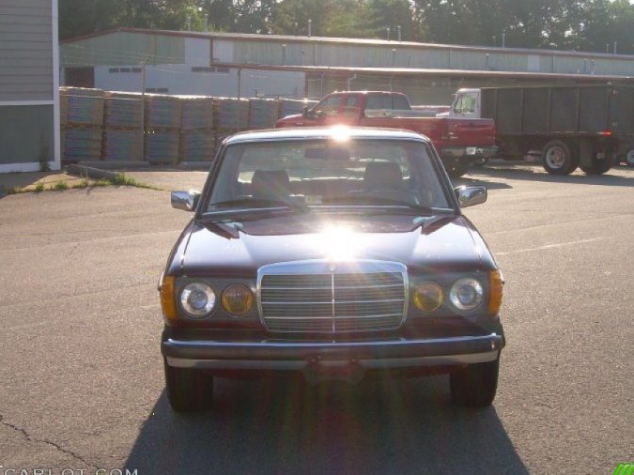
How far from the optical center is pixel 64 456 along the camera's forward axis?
4934 mm

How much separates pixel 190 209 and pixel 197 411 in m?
1.75

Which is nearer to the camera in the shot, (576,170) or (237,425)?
(237,425)

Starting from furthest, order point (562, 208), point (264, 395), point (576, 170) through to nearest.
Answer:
point (576, 170)
point (562, 208)
point (264, 395)

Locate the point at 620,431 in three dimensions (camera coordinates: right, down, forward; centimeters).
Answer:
(160, 102, 529)

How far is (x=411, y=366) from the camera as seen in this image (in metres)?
5.03

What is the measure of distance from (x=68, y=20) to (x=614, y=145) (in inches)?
2243

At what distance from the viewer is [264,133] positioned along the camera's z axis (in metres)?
6.95

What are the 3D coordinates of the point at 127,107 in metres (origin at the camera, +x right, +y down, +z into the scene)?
(-4.78, -3.28, 25.44)

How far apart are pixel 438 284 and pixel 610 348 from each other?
2.48 metres

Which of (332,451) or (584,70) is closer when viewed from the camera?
(332,451)

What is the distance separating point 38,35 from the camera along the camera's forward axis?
21.2 metres

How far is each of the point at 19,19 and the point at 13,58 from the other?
2.73 ft

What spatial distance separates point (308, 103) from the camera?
31.3 metres

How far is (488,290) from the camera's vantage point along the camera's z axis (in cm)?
525

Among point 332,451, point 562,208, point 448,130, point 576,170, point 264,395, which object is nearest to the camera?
point 332,451

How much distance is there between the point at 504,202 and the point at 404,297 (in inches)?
544

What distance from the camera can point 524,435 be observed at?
5.26 metres

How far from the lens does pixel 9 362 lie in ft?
22.2

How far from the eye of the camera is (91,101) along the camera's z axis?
24.6 metres

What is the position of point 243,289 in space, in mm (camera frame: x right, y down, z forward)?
(-374, 266, 5162)

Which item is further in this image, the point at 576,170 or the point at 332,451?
the point at 576,170

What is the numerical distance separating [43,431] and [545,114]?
977 inches
